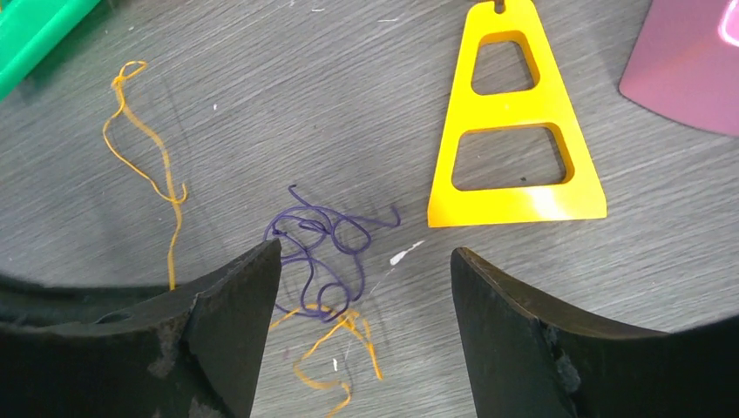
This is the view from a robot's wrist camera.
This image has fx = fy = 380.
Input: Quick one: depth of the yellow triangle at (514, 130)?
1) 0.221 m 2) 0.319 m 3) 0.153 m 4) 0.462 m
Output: 1
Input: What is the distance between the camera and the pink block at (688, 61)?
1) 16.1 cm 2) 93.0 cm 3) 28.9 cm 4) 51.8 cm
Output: 1
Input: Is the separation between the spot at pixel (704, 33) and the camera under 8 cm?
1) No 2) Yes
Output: 1
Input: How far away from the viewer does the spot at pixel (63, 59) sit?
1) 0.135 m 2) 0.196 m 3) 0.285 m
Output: 3
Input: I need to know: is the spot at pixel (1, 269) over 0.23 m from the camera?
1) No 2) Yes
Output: 2
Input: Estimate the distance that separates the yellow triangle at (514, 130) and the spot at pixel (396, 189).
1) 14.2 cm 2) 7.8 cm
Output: 2
